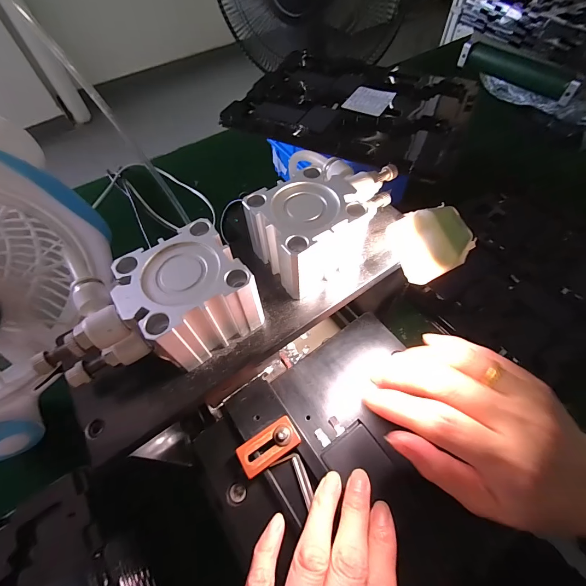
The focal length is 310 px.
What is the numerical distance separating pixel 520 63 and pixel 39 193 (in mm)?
748

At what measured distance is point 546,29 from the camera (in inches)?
18.64

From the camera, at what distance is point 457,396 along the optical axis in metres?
0.16

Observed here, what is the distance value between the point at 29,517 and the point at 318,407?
232 mm

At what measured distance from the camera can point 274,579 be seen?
16.2 centimetres

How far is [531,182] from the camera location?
17.98 inches

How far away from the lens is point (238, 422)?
0.22 metres

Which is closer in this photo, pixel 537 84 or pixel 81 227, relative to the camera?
pixel 81 227

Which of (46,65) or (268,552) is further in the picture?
(46,65)

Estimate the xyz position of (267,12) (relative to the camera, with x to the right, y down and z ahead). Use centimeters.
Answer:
(-5.7, -64.2, 68.8)

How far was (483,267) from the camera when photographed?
0.39 metres

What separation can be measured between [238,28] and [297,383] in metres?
0.92

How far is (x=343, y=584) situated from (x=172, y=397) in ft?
0.39

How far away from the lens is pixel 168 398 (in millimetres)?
139

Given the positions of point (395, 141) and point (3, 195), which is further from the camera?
point (395, 141)

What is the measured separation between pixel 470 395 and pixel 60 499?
30.0 centimetres

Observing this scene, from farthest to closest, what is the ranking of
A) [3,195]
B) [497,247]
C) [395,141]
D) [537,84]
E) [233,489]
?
1. [537,84]
2. [497,247]
3. [395,141]
4. [3,195]
5. [233,489]

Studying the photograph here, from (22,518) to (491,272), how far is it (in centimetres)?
51.7

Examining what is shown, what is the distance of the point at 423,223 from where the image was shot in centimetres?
11.3

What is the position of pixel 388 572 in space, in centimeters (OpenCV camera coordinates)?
(4.8, 14.1, 15.9)

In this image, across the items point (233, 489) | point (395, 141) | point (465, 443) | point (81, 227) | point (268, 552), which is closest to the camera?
point (465, 443)

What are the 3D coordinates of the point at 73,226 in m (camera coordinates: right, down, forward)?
(-0.196, -0.060, 0.276)

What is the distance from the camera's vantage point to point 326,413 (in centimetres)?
22.4
